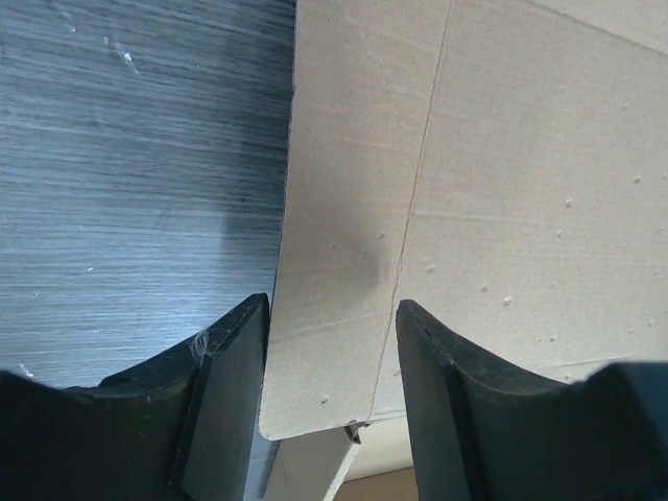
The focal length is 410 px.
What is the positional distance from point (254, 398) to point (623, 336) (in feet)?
0.719

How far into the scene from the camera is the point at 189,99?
136 millimetres

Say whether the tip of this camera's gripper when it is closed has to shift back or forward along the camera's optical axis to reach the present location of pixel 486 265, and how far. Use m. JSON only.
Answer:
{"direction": "forward", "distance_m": 0.025}

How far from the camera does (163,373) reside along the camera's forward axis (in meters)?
0.077

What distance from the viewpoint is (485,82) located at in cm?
14.8

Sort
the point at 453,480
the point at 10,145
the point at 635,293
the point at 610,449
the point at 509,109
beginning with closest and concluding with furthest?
the point at 610,449 < the point at 453,480 < the point at 10,145 < the point at 509,109 < the point at 635,293

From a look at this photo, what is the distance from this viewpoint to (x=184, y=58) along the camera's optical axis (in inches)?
5.04

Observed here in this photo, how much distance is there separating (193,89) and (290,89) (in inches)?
1.30

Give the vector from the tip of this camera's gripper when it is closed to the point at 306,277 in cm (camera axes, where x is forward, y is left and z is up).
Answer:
(-0.8, 0.7, 0.8)

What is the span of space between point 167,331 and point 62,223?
0.069m

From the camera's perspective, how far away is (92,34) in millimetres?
117

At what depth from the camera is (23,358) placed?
0.572ft

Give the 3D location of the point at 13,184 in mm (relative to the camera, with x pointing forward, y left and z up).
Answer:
(133, 106, 22)

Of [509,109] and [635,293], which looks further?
[635,293]

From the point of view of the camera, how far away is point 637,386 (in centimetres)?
3.4

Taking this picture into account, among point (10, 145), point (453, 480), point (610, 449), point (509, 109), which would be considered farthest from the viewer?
point (509, 109)

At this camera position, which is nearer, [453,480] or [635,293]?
[453,480]

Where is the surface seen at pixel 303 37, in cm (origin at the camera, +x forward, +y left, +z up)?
(12.1, 0.9, 6.4)

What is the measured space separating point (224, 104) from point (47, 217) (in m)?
0.074

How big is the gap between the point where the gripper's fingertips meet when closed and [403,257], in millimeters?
33

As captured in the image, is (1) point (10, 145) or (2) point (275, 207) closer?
(1) point (10, 145)

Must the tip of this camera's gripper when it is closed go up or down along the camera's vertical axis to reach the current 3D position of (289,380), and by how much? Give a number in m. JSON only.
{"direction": "down", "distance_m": 0.030}

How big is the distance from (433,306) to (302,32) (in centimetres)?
11.3

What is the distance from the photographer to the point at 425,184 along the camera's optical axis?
0.497 ft

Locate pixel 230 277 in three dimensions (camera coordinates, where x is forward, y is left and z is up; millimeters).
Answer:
(185, 47, -11)

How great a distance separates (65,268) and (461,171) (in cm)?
15.7

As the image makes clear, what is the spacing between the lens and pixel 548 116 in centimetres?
16.3
